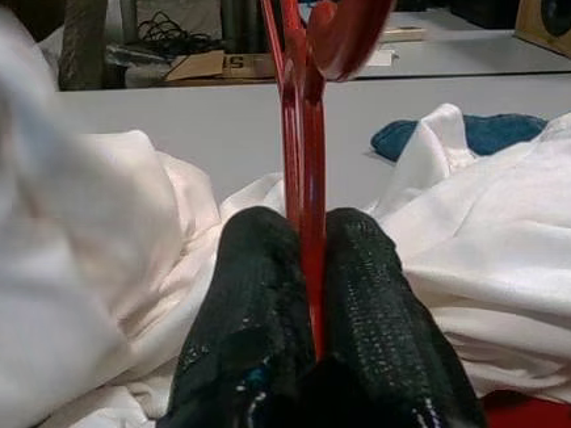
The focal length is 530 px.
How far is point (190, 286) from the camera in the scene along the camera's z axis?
21.7 centimetres

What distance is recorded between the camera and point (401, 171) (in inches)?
11.03

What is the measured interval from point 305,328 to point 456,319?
0.116 m

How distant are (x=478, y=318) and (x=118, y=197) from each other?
124 millimetres

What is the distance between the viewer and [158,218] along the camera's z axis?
0.211 meters

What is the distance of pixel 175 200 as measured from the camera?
229 mm

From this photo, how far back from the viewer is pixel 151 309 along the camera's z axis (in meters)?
0.210

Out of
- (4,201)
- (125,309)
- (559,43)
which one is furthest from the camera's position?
(559,43)

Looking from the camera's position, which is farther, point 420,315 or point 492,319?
point 492,319

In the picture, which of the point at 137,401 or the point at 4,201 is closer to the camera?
the point at 4,201

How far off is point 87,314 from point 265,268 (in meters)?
0.120

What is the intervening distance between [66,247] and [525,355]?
147 mm

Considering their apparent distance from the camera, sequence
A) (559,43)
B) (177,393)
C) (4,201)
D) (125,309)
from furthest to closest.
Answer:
(559,43), (125,309), (4,201), (177,393)

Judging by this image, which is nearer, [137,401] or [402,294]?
[402,294]

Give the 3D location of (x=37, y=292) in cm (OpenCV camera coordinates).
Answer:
(-7.7, 2.4, 16.2)

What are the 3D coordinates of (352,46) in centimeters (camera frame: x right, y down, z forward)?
(0.7, -1.9, 6.1)

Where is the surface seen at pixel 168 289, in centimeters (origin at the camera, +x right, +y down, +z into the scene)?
(-4.8, 3.0, 21.4)

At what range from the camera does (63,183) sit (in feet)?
0.527

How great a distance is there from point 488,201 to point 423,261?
1.57 inches

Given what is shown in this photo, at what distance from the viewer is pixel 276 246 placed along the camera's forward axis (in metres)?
0.077

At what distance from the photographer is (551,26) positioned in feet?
3.038

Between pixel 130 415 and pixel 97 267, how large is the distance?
5.7cm

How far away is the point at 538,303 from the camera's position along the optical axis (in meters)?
0.158
